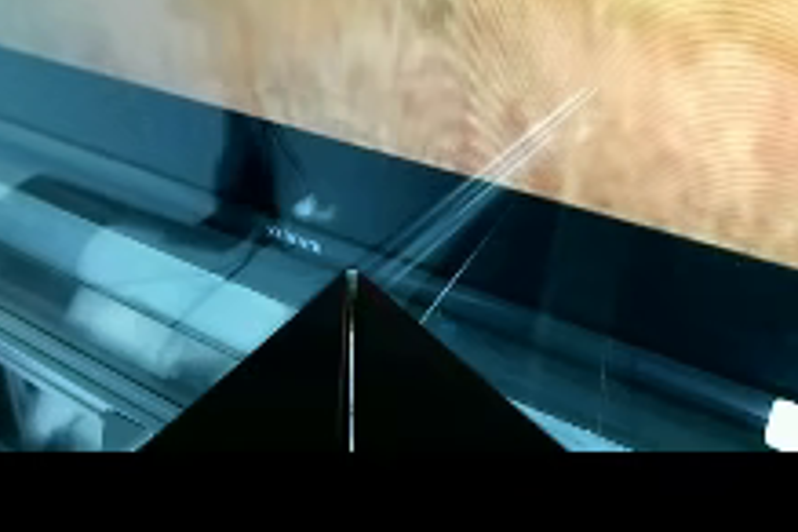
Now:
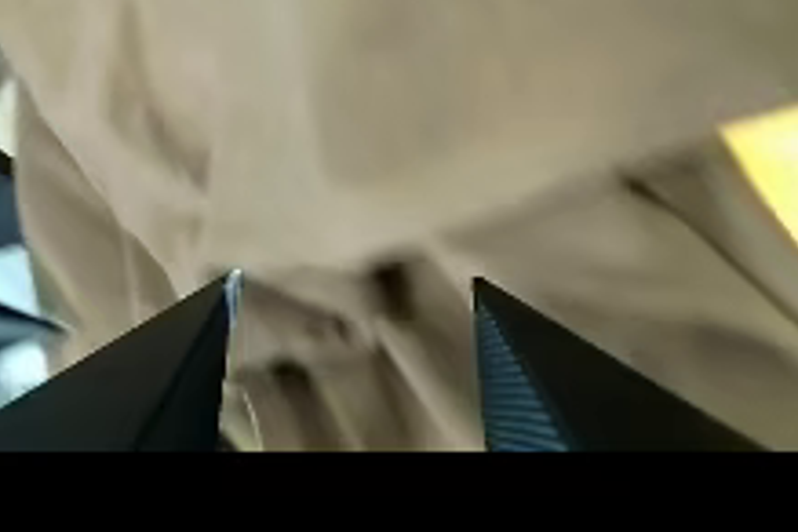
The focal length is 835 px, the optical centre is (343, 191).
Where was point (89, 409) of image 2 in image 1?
on the gripper
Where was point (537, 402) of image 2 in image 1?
on the gripper
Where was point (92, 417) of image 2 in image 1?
on the gripper
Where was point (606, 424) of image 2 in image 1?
on the gripper
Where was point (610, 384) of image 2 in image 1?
on the gripper
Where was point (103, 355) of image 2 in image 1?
on the gripper
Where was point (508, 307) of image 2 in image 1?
on the gripper
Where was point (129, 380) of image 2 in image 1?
on the gripper
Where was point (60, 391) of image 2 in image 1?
on the gripper
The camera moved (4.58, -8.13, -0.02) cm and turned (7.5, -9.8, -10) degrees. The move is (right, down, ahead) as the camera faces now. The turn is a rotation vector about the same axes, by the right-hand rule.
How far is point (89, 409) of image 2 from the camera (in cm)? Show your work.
Match in image 1: it moves with the camera, so can't triangulate
Depth by eye ~ 13.1 cm
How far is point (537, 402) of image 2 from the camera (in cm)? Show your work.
Match in image 1: it moves with the camera, so can't triangulate
Depth by eye ~ 15.0 cm
